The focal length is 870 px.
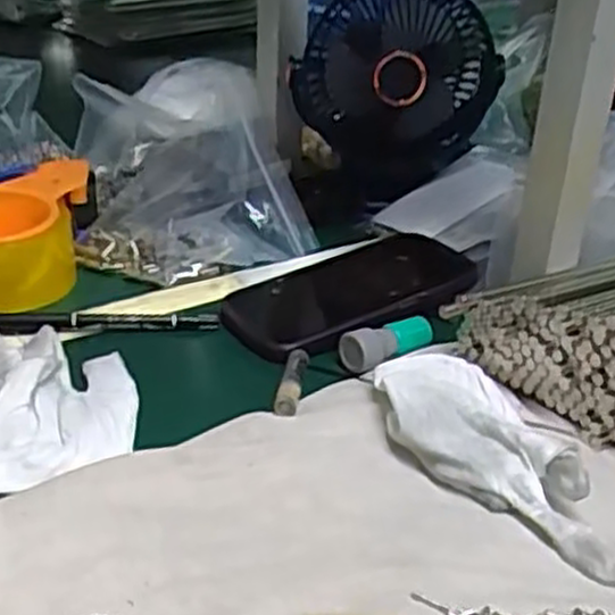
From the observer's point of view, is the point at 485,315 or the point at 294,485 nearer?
the point at 294,485

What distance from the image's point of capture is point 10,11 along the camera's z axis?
1441mm

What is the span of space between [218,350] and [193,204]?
0.400 feet

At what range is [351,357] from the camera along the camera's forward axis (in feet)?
1.71

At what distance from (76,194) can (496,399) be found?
1.099 ft

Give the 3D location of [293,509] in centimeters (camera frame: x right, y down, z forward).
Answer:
(-0.6, 9.7, 41.1)

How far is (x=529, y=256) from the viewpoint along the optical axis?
0.55 metres

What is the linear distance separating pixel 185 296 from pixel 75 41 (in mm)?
927

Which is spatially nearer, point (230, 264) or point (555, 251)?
point (555, 251)

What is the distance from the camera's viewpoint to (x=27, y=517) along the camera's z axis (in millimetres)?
389

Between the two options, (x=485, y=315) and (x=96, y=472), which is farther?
(x=485, y=315)

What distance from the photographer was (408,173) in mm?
728

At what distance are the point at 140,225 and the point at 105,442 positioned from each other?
24.2 centimetres

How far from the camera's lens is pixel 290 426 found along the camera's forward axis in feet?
1.52

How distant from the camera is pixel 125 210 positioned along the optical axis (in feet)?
2.12

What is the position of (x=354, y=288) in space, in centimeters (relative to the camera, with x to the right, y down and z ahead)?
(3.8, -1.5, 71.4)

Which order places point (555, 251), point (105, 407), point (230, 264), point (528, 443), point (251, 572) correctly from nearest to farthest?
1. point (251, 572)
2. point (528, 443)
3. point (105, 407)
4. point (555, 251)
5. point (230, 264)

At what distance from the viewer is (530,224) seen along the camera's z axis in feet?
1.79

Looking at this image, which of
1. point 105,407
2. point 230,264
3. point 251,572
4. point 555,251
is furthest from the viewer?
point 230,264

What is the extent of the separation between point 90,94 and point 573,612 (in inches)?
19.98

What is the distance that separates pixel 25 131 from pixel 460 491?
576 millimetres

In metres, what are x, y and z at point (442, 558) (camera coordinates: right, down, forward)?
(0.061, 0.113, 0.384)

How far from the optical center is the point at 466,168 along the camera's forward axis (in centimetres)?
73.0
